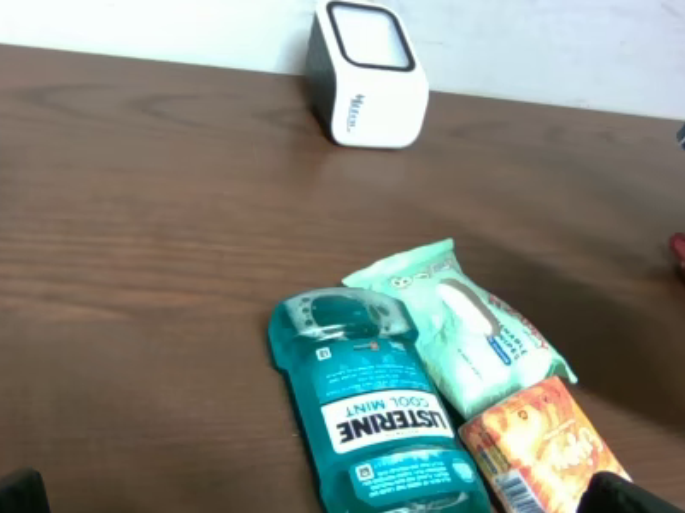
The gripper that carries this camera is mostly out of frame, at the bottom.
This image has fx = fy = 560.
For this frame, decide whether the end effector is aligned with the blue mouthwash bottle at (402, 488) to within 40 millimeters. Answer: no
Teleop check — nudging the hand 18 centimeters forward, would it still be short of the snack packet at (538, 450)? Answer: no
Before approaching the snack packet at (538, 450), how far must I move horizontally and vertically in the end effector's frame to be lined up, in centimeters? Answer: It's 9.9 centimeters right and 8.7 centimeters down in the gripper's frame.
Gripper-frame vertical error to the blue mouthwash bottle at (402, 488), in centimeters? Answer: Go 8.2 centimeters down.
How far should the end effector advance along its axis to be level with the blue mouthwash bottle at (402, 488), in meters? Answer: Estimated 0.089 meters.
